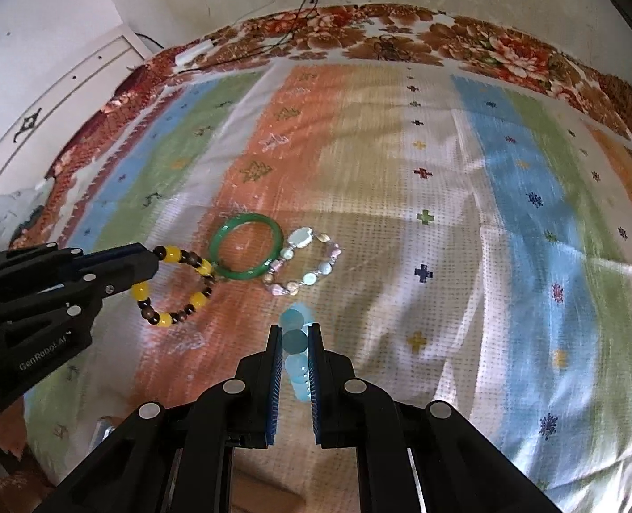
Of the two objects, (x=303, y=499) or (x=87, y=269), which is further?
(x=303, y=499)

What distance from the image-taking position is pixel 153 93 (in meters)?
0.587

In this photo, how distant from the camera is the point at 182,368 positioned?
0.649 ft

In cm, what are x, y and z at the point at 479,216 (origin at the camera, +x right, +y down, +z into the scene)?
(15.7, -4.0, 22.9)

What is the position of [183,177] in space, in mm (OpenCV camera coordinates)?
(-180, -111, 334)

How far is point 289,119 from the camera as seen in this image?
0.366m

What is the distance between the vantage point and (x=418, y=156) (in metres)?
0.284

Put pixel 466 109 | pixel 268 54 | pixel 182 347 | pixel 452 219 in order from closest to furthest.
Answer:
pixel 182 347 < pixel 452 219 < pixel 466 109 < pixel 268 54

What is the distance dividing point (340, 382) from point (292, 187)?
0.238 m

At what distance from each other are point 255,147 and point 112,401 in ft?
1.134

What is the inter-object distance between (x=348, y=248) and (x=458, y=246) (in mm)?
98

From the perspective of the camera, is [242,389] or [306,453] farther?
[306,453]

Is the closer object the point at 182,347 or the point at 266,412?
the point at 266,412

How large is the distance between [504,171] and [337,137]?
0.695ft

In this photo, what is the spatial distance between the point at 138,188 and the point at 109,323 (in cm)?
21.6

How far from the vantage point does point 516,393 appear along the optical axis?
0.488 ft

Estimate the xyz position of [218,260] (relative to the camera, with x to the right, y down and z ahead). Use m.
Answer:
(-0.094, 0.003, 0.255)

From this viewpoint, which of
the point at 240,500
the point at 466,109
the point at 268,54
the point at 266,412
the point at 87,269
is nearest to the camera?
the point at 266,412

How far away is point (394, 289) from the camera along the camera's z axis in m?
0.210

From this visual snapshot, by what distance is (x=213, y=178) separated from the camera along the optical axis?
0.321 m

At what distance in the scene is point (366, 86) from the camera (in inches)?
15.42

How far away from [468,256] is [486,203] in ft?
0.240

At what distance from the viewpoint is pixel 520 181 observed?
9.77 inches
